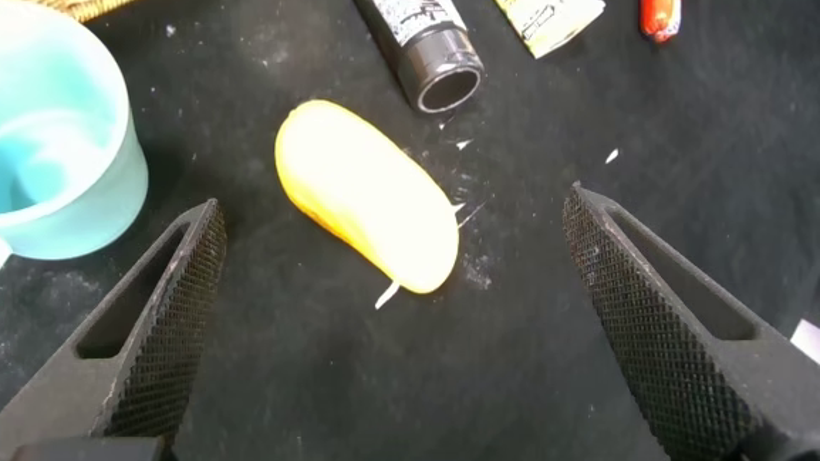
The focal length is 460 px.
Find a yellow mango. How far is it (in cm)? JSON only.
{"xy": [360, 188], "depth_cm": 23.0}
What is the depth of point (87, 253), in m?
0.213
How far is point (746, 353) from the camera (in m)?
0.073
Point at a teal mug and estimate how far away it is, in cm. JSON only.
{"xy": [29, 167], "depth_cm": 22.7}
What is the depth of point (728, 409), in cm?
6.9
